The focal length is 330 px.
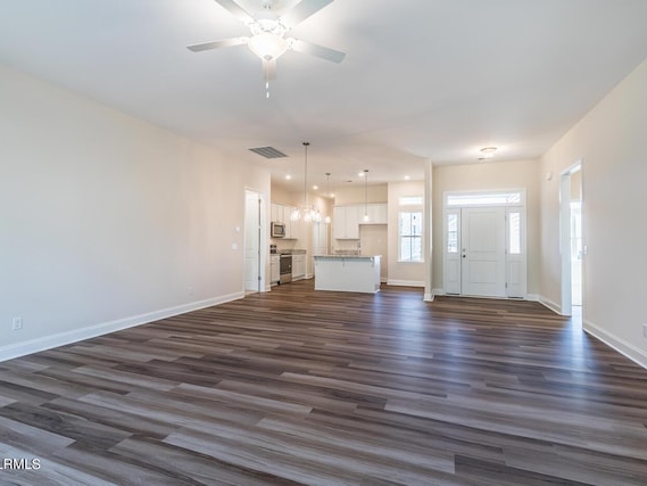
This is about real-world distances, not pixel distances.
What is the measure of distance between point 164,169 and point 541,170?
23.2 ft

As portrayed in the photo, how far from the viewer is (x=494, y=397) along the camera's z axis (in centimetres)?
256

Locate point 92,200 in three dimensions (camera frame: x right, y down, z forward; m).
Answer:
(-2.85, -0.52, 4.05)

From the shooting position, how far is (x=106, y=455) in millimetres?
1762

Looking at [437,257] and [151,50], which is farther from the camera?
[437,257]

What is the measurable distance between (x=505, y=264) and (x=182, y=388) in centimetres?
700

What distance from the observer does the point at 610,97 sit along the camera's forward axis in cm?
397

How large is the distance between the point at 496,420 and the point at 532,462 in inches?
17.1

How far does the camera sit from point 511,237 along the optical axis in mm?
7371

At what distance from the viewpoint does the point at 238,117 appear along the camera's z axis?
4.62 metres

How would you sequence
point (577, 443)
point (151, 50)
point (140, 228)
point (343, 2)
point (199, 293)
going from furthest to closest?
point (199, 293) → point (140, 228) → point (151, 50) → point (343, 2) → point (577, 443)

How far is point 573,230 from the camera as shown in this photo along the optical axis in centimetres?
740

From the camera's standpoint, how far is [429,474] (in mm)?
1681

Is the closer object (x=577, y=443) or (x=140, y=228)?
(x=577, y=443)

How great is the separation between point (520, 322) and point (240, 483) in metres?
4.85

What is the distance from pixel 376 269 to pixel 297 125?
180 inches

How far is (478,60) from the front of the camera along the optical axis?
3262 millimetres

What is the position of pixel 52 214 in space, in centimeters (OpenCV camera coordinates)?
(-301, -32, 363)

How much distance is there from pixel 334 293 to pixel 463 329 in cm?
379

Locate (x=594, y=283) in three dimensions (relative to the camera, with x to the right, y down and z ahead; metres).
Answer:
(3.46, 0.52, 4.39)

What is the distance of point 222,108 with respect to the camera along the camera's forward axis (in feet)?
14.2

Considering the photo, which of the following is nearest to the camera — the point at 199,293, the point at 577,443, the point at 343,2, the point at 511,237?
the point at 577,443
